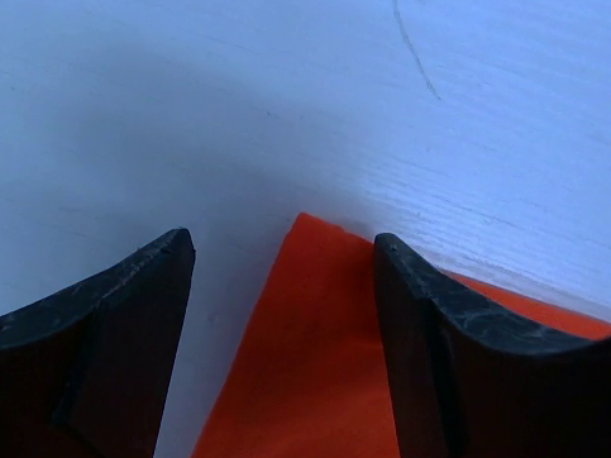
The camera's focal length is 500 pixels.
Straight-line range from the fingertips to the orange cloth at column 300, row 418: 2 in.
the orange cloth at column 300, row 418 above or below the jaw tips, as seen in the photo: Below.
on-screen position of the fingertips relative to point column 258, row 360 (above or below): Above.
